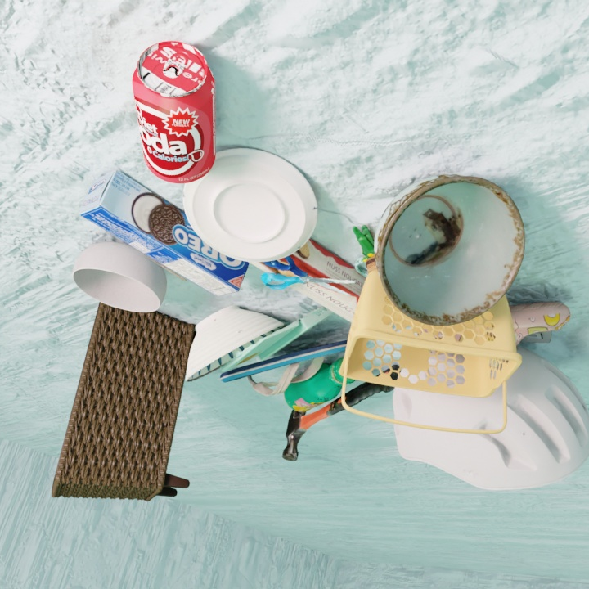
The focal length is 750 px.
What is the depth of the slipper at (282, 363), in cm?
125.4
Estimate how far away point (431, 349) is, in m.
0.782
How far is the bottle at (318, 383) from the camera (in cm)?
132.8
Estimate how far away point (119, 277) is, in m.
1.061
